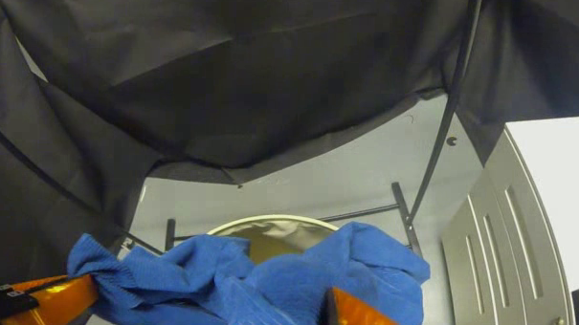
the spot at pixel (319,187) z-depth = 45.8 inches
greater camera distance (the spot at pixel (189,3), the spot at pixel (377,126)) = the spot at pixel (377,126)
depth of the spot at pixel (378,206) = 41.3 inches
